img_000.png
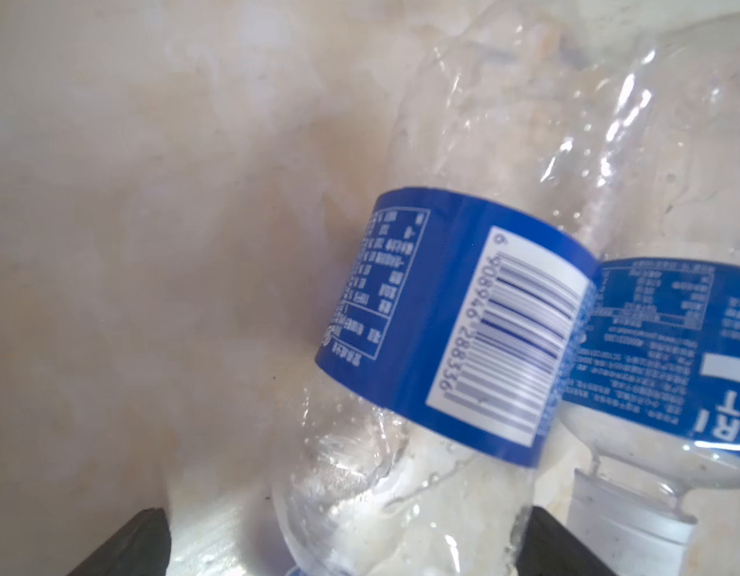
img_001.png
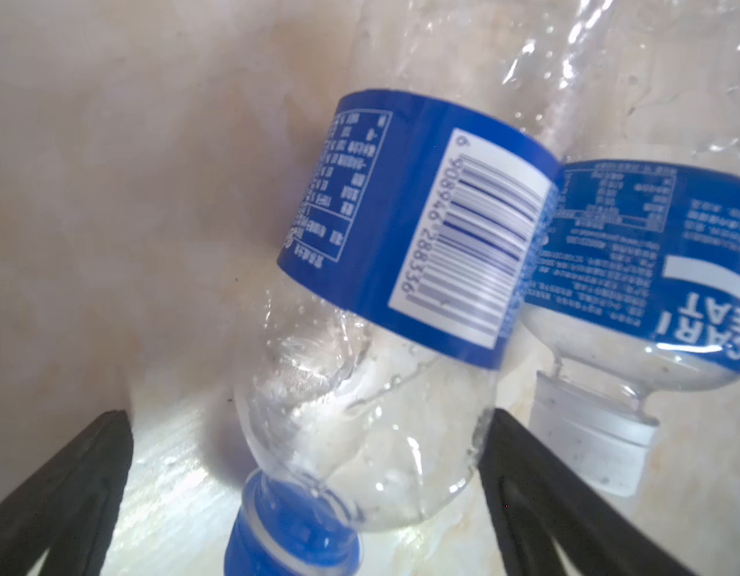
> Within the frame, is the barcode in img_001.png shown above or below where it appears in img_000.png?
Above.
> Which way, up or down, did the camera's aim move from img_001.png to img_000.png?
Up.
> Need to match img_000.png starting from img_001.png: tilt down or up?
Up.
